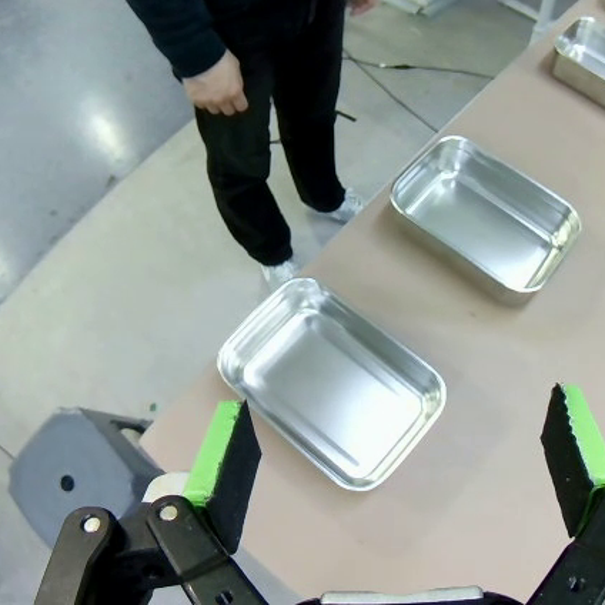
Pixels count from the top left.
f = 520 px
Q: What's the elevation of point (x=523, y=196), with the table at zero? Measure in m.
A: About 0.031 m.
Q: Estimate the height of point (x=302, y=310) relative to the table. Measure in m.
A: About 0.015 m.
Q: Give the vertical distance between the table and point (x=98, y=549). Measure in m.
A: About 0.398 m.
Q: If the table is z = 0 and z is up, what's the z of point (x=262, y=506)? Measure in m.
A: About 0.000 m.
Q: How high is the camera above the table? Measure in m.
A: About 0.491 m.
